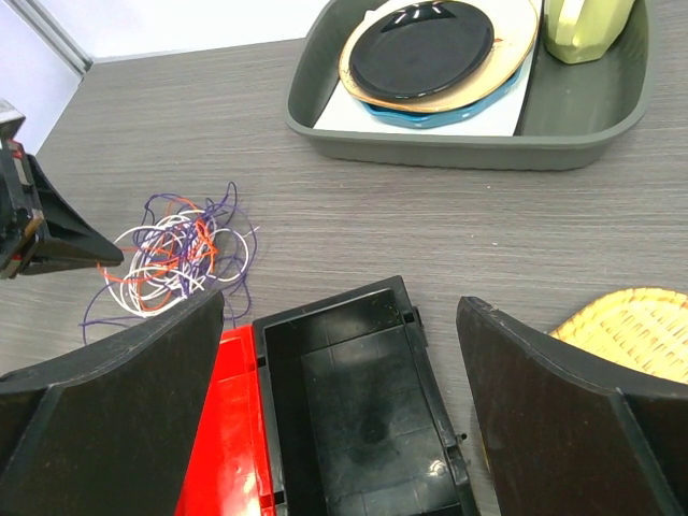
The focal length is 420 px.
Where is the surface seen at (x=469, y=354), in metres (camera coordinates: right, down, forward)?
(0.040, 0.031, 0.137)

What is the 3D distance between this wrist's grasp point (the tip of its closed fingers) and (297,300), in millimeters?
269

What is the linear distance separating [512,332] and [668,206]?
0.36m

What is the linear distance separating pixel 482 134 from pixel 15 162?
1.334 feet

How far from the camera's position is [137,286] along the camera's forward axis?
47.4 centimetres

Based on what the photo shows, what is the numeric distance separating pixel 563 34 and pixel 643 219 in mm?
182

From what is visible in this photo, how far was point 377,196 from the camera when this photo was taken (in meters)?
0.45

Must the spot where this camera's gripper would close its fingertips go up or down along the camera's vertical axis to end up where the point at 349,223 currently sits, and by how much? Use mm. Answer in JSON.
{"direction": "up", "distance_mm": 54}

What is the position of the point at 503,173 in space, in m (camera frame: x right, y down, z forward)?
(0.158, -0.084, 0.420)

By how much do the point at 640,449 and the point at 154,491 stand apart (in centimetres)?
10.0

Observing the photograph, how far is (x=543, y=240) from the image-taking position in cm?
37.7

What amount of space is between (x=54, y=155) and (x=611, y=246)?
2.459 feet

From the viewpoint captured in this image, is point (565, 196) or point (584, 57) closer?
point (565, 196)

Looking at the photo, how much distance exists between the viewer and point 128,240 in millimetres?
513

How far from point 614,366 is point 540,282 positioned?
0.977 feet

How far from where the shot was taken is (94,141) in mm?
632

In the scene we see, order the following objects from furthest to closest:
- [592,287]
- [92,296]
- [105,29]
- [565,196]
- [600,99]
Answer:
[105,29] > [92,296] > [600,99] > [565,196] > [592,287]

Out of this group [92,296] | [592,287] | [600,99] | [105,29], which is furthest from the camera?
[105,29]

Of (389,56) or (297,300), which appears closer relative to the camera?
(297,300)

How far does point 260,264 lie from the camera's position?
0.45 meters

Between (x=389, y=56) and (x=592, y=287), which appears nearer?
(x=592, y=287)

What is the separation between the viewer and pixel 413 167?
1.485 ft

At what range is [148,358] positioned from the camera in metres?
0.10

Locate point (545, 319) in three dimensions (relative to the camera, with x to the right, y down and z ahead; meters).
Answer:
(0.165, 0.051, 0.345)

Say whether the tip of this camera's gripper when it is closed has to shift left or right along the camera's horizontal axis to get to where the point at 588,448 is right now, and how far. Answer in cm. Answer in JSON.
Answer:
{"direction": "right", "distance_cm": 4.4}

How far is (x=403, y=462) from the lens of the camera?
319 mm

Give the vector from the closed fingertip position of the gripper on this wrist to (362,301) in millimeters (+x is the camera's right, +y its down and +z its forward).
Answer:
(16, 15, 164)
